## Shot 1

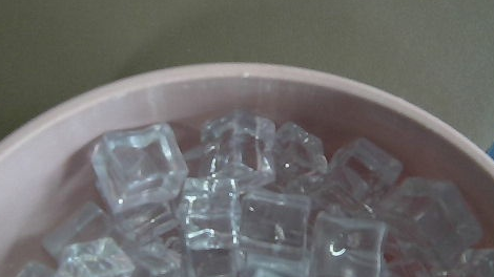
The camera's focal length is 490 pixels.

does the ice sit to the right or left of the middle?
Left
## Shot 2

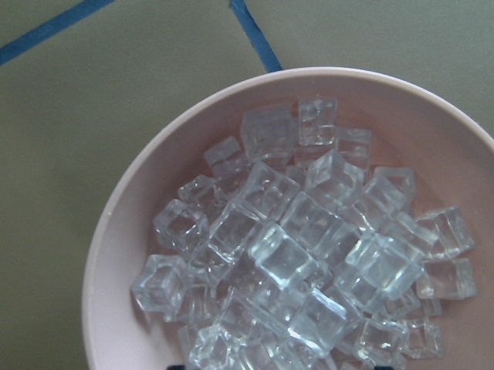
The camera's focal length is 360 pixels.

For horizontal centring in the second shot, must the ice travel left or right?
Left
